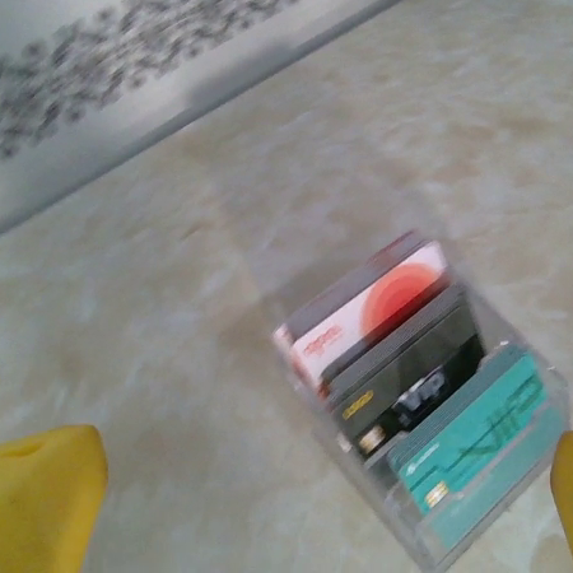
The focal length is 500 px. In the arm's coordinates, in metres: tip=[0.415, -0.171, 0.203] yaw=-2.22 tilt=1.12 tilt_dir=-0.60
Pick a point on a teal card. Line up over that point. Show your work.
Teal card: pixel (479, 439)
Where the gripper would land: below the picture
Error right in the picture ~ 0.059 m
Error up in the picture ~ 0.053 m
Picture right, in the arm's axes = (cos(yaw), sin(yaw)) = (cos(-2.22), sin(-2.22)) = (-0.605, -0.797)
Picture up, in the arm's axes = (-sin(yaw), cos(yaw)) = (0.797, -0.605)
Move = error right * picture right + error up * picture up = 0.059 * (-0.605, -0.797) + 0.053 * (0.797, -0.605) = (0.007, -0.079) m
New position = tip + move = (0.415, -0.171) + (0.007, -0.079) = (0.422, -0.250) m
Distance to move = sqrt(0.007**2 + (-0.079)**2) = 0.079 m
Lined up to begin with (within 0.02 m)? 0.079 >= 0.02, so no
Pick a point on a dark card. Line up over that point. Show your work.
Dark card: pixel (415, 369)
Where the gripper would land: below the picture
Error right in the picture ~ 0.031 m
Error up in the picture ~ 0.081 m
Picture right, in the arm's axes = (cos(yaw), sin(yaw)) = (cos(-2.22), sin(-2.22)) = (-0.605, -0.797)
Picture up, in the arm's axes = (-sin(yaw), cos(yaw)) = (0.797, -0.605)
Move = error right * picture right + error up * picture up = 0.031 * (-0.605, -0.797) + 0.081 * (0.797, -0.605) = (0.046, -0.074) m
New position = tip + move = (0.415, -0.171) + (0.046, -0.074) = (0.461, -0.245) m
Distance to move = sqrt(0.046**2 + (-0.074)**2) = 0.087 m
Lined up to begin with (within 0.02 m)? 0.087 >= 0.02, so no
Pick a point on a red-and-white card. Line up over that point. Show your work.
Red-and-white card: pixel (371, 312)
Where the gripper would land: below the picture
Error right in the picture ~ 0.011 m
Error up in the picture ~ 0.103 m
Picture right, in the arm's axes = (cos(yaw), sin(yaw)) = (cos(-2.22), sin(-2.22)) = (-0.605, -0.797)
Picture up, in the arm's axes = (-sin(yaw), cos(yaw)) = (0.797, -0.605)
Move = error right * picture right + error up * picture up = 0.011 * (-0.605, -0.797) + 0.103 * (0.797, -0.605) = (0.075, -0.071) m
New position = tip + move = (0.415, -0.171) + (0.075, -0.071) = (0.490, -0.242) m
Distance to move = sqrt(0.075**2 + (-0.071)**2) = 0.103 m
Lined up to begin with (within 0.02 m)? 0.103 >= 0.02, so no
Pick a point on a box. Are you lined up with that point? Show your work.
Box: pixel (536, 471)
Where the gripper would land: below the picture
Error right in the picture ~ 0.093 m
Error up in the picture ~ 0.047 m
Picture right, in the arm's axes = (cos(yaw), sin(yaw)) = (cos(-2.22), sin(-2.22)) = (-0.605, -0.797)
Picture up, in the arm's axes = (-sin(yaw), cos(yaw)) = (0.797, -0.605)
Move = error right * picture right + error up * picture up = 0.093 * (-0.605, -0.797) + 0.047 * (0.797, -0.605) = (-0.019, -0.103) m
New position = tip + move = (0.415, -0.171) + (-0.019, -0.103) = (0.396, -0.274) m
Distance to move = sqrt((-0.019)**2 + (-0.103)**2) = 0.105 m
Lined up (within 0.02 m)? 0.105 >= 0.02, so no
